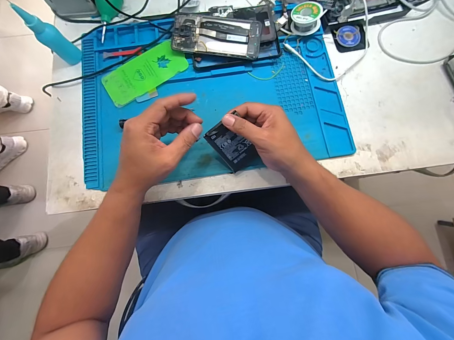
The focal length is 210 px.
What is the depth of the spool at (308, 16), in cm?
41.5
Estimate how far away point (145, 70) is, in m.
0.406
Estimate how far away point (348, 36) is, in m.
0.423
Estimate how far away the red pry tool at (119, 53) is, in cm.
41.5
